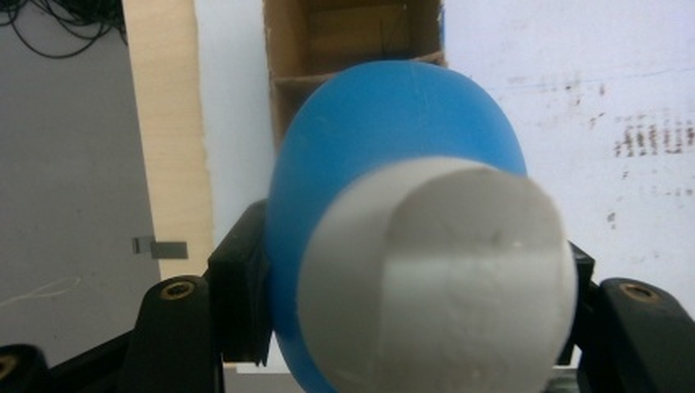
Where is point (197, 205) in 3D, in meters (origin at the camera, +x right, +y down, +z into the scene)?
(-0.173, 0.010, 0.409)

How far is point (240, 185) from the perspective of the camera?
393mm

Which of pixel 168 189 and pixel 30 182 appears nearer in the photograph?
pixel 168 189

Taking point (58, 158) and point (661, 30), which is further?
point (58, 158)

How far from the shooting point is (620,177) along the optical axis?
0.351 meters

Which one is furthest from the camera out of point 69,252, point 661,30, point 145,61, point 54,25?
point 69,252

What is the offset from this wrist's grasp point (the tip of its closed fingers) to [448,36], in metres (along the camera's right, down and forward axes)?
(0.089, -0.165, 0.234)

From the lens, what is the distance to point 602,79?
342 mm

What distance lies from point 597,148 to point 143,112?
485 millimetres

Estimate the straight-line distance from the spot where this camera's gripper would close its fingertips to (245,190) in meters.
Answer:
0.306

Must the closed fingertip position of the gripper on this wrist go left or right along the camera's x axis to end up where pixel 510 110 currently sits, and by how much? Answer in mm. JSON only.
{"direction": "right", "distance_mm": 152}

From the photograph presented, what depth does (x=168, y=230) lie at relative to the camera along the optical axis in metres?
0.419

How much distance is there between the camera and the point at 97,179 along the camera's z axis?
1117mm

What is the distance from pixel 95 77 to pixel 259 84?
3.297 ft

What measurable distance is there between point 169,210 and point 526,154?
397 mm

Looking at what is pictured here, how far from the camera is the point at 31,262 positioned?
3.861ft

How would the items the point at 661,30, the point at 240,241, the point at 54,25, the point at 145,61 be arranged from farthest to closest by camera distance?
1. the point at 54,25
2. the point at 145,61
3. the point at 661,30
4. the point at 240,241

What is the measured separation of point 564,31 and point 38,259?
5.040 feet

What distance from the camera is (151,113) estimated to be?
0.401 metres

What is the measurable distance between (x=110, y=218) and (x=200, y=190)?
93.3 centimetres

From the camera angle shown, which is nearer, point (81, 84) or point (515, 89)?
point (515, 89)

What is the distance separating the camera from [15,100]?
111.5 centimetres

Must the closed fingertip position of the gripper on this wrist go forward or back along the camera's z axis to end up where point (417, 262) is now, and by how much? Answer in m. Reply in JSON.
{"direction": "back", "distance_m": 0.056}

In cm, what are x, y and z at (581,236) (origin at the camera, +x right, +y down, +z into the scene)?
(23.8, 4.1, 36.1)

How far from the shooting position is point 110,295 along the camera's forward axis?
3.809 feet

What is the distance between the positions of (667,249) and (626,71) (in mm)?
183

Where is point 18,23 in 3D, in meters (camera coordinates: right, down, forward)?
(-1.002, -0.528, 1.081)
